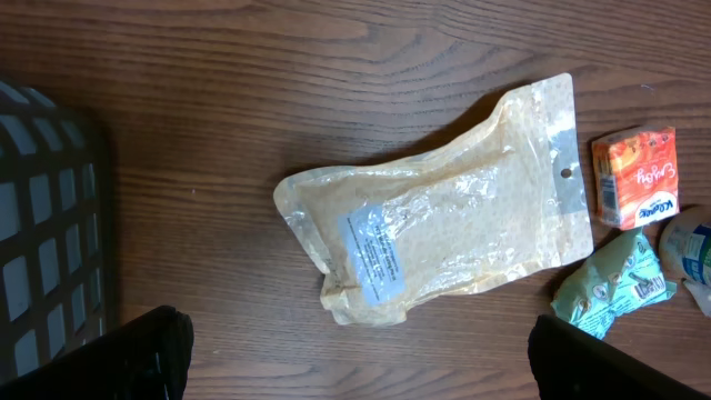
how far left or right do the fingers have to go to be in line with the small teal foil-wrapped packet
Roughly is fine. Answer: 21cm right
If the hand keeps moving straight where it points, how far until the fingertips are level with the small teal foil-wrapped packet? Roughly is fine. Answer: 16cm
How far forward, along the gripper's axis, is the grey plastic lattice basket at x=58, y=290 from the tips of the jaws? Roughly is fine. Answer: 8cm
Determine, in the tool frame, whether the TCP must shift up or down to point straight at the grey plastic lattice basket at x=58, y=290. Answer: Down
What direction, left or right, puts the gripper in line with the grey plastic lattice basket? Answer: Left
